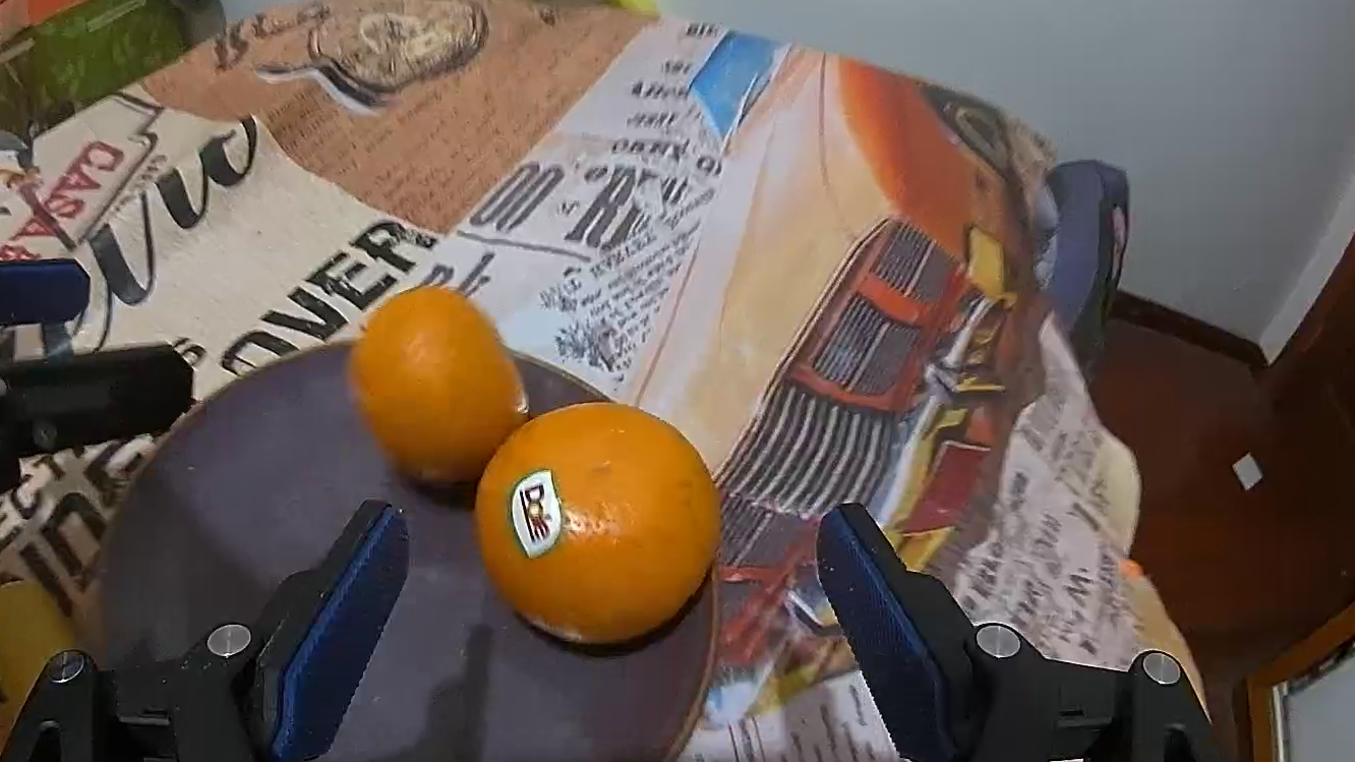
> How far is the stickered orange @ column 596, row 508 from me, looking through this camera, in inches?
5.9 inches.
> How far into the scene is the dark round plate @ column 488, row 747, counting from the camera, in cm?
14.3 centimeters.
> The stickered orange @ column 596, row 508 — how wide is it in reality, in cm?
6.3 centimeters.
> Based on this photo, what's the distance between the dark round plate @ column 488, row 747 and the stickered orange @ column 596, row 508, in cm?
7.5 centimeters.
